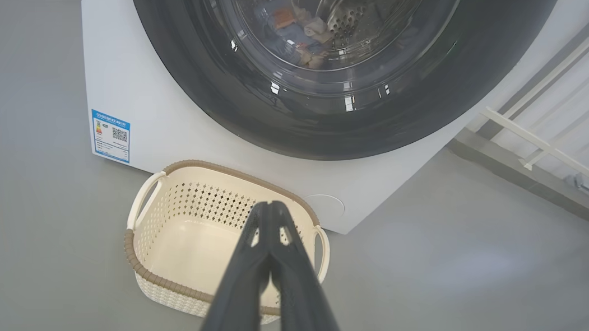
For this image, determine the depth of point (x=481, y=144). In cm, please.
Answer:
It's about 139.3cm away.
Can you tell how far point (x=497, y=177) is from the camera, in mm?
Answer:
Close to 1361mm.
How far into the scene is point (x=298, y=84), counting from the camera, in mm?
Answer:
Depth: 396mm.
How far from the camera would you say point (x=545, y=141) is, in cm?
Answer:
139.3cm, roughly.
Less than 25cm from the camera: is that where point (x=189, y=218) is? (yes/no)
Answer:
no
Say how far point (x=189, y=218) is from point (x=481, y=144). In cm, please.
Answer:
They're about 143.1cm apart.
